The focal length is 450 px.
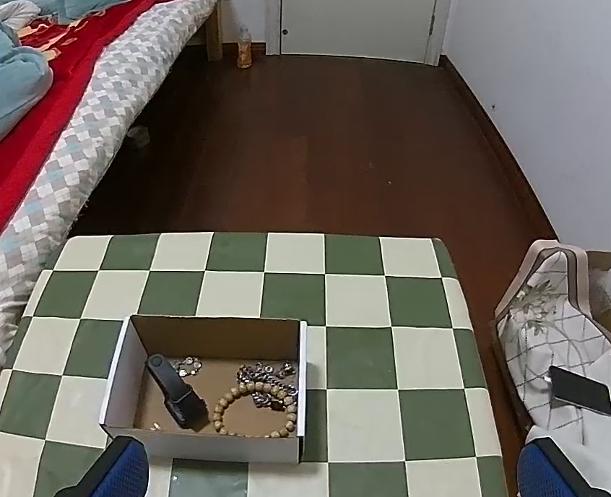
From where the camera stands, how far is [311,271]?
22.44 inches

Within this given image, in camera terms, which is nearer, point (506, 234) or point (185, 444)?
point (185, 444)

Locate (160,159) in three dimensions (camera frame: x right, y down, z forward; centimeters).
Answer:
(-52.5, -33.4, 154.8)

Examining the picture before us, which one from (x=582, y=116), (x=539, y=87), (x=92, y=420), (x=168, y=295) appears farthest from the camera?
(x=539, y=87)

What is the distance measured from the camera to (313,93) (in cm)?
195.7

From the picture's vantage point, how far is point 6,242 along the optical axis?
22.55 inches

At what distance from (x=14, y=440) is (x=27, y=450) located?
0.02 m

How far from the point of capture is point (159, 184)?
143.7 cm

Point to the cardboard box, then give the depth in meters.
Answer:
(206, 389), 0.445 meters

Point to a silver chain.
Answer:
[267, 374]

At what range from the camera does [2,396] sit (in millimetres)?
421

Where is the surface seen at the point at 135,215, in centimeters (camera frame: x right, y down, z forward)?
(-53.1, -11.4, 132.6)

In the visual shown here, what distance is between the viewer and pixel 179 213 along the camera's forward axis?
52.43 inches

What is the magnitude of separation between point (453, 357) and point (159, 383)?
32.2cm

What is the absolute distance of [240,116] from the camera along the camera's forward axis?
177.5cm

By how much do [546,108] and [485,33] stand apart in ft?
2.19

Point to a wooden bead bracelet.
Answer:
(256, 412)

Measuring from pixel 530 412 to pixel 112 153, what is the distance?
0.98 meters

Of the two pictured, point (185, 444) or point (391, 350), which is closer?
point (185, 444)

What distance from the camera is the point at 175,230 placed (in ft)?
4.20
